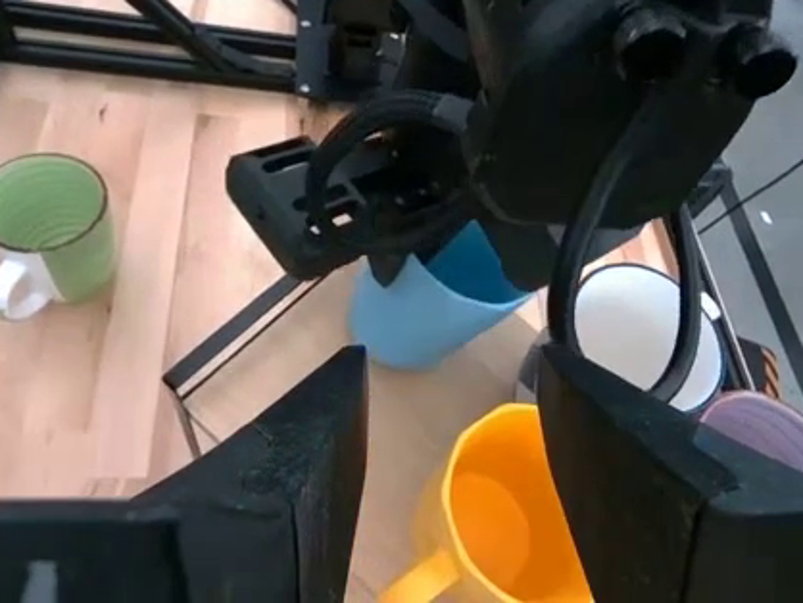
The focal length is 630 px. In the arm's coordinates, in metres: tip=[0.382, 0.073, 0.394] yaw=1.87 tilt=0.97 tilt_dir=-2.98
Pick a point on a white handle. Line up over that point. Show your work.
White handle: at (10, 304)
Spot straight below the gripper: (295, 600)
Gap right in the picture: about -0.222 m
Gap up in the picture: about 0.172 m
Picture right, in the arm's axes = (cos(yaw), sin(yaw)) = (cos(1.87), sin(1.87)) = (-0.295, 0.956)
Picture up, in the arm's axes = (-sin(yaw), cos(yaw)) = (-0.956, -0.295)
Move = gap right * picture right + gap up * picture up = -0.222 * (-0.295, 0.956) + 0.172 * (-0.956, -0.295) = (-0.099, -0.263) m
New position = tip + move = (0.382, 0.073) + (-0.099, -0.263) = (0.283, -0.190) m
Length of the move = sqrt((-0.099)^2 + (-0.263)^2) = 0.281 m
Lined up to begin with (within 0.02 m)? 0.281 >= 0.02, so no
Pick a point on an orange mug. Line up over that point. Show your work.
Orange mug: at (492, 538)
Spot straight below the gripper: (295, 600)
Gap right in the picture: about 0.096 m
Gap up in the picture: about 0.021 m
Picture right, in the arm's axes = (cos(yaw), sin(yaw)) = (cos(1.87), sin(1.87)) = (-0.295, 0.956)
Picture up, in the arm's axes = (-sin(yaw), cos(yaw)) = (-0.956, -0.295)
Move = gap right * picture right + gap up * picture up = 0.096 * (-0.295, 0.956) + 0.021 * (-0.956, -0.295) = (-0.048, 0.086) m
New position = tip + move = (0.382, 0.073) + (-0.048, 0.086) = (0.334, 0.159) m
Length of the move = sqrt((-0.048)^2 + 0.086^2) = 0.098 m
Lined up to begin with (within 0.02 m)? 0.098 >= 0.02, so no
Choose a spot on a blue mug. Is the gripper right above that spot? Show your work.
Blue mug: at (450, 296)
Spot straight below the gripper: (295, 600)
Gap right in the picture: about 0.050 m
Gap up in the picture: about 0.118 m
Picture right, in the arm's axes = (cos(yaw), sin(yaw)) = (cos(1.87), sin(1.87)) = (-0.295, 0.956)
Picture up, in the arm's axes = (-sin(yaw), cos(yaw)) = (-0.956, -0.295)
Move = gap right * picture right + gap up * picture up = 0.050 * (-0.295, 0.956) + 0.118 * (-0.956, -0.295) = (-0.128, 0.013) m
New position = tip + move = (0.382, 0.073) + (-0.128, 0.013) = (0.254, 0.086) m
Length of the move = sqrt((-0.128)^2 + 0.013^2) = 0.129 m
Lined up (within 0.02 m)? 0.129 >= 0.02, so no
